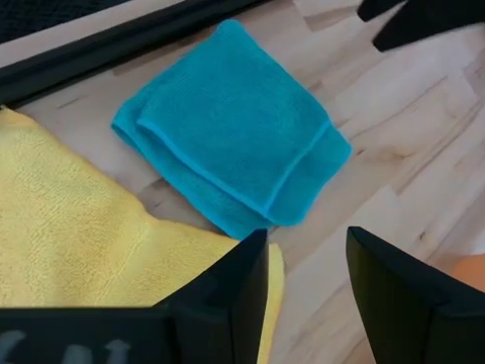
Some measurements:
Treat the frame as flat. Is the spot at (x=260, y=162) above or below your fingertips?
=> above
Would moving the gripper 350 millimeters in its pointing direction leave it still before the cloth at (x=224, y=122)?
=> no
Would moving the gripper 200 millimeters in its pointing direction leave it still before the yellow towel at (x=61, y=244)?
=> no
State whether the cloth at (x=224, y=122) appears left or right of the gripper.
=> left
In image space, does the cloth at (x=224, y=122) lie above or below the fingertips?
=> above
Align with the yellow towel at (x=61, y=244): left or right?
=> left
